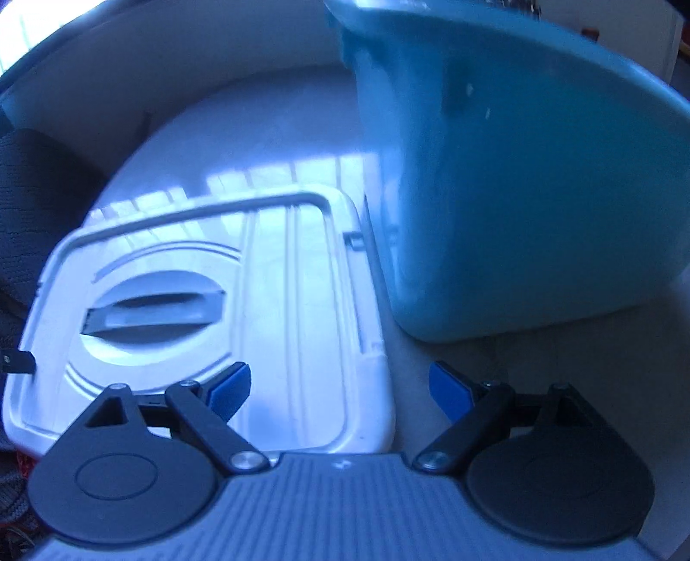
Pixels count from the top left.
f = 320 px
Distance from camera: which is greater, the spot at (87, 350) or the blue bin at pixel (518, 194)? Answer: spot at (87, 350)
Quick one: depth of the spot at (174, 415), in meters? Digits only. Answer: 0.076
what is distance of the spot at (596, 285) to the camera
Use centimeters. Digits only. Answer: 14.2
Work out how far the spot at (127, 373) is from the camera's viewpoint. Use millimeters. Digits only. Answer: 166
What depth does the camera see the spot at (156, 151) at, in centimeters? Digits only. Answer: 36.1
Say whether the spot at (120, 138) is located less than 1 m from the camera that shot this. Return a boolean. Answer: True
